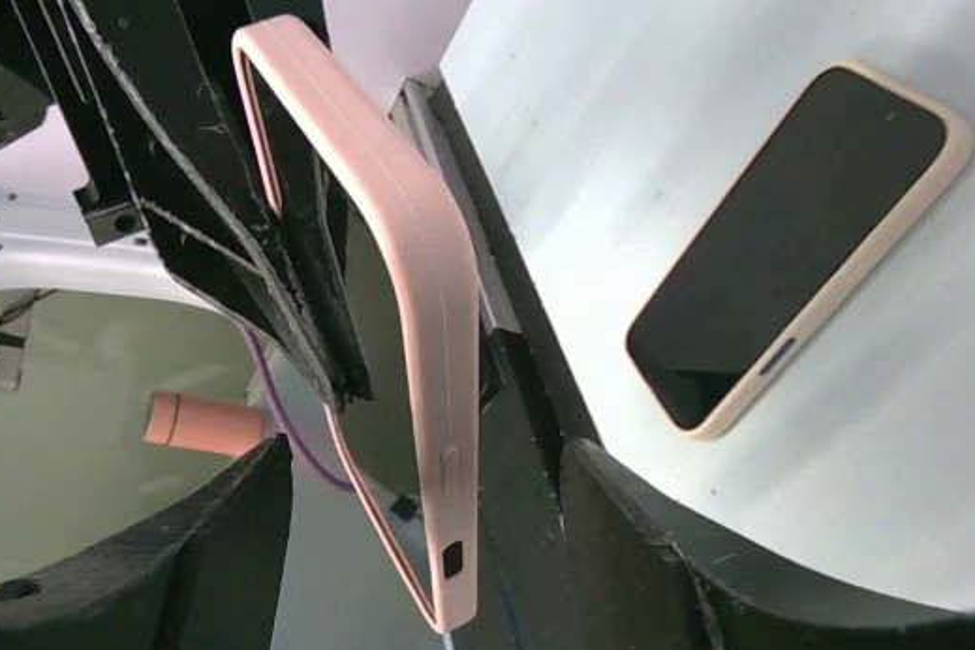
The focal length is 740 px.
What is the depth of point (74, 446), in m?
1.386
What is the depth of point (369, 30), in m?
0.687
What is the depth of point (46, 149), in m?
0.700
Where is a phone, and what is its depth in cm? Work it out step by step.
Position in the image: (865, 153)
Edges: (652, 390), (914, 95)
Size in the image = √((914 − 652)² + (390 − 95)²) = 395 px
Physical size ≈ 14.6 cm
Depth = focal length × physical size ÷ size in the image = 740 × 14.6 ÷ 395 = 27.4 cm
